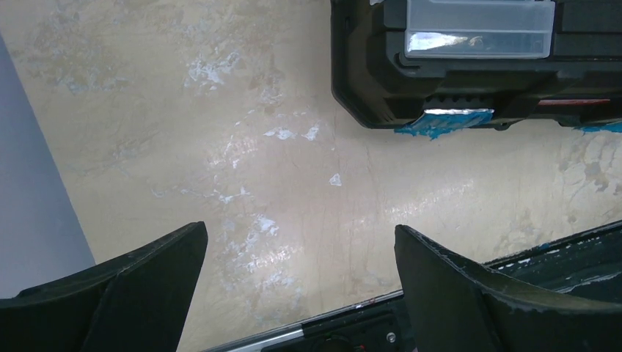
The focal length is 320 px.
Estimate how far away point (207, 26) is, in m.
0.39
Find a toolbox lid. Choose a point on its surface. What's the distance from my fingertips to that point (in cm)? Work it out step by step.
Where the fingertips would meet: at (299, 229), depth ≈ 14.8 cm
Toolbox lid: at (456, 28), depth ≈ 21.0 cm
Forward = object depth - fingertip depth = 21.0 - 14.8 = 6.2 cm
Right of the fingertips ≈ 10.2 cm
Down from the fingertips ≈ -12.4 cm
Total distance = sqrt(forward^2 + right^2 + down^2) = sqrt(6.2^2 + 10.2^2 + (-12.4)^2) = 17.2 cm
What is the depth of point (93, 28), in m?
0.38
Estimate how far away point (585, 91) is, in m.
0.25
